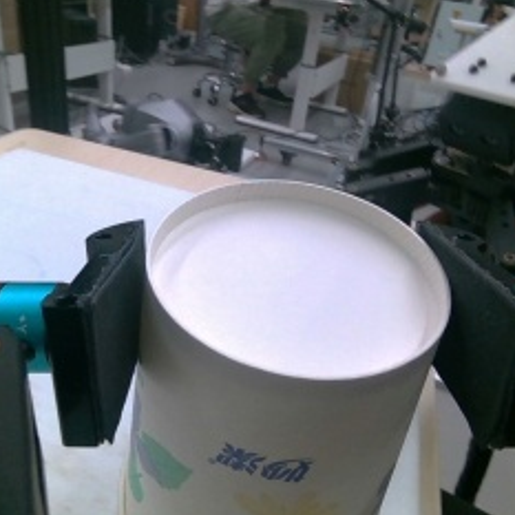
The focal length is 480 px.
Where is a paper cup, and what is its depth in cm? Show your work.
Location: (297, 306)
Opposite edges: (141, 341), (427, 371)
Span in pixels = sqrt((427 - 141)**2 + (371 - 341)**2) = 288 px
Physical span ~ 5.1 cm
Depth = focal length * physical span / span in pixels = 480 * 5.1 / 288 = 8.5 cm
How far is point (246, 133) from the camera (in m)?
2.668
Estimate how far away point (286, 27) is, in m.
2.856
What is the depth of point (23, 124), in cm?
225.1
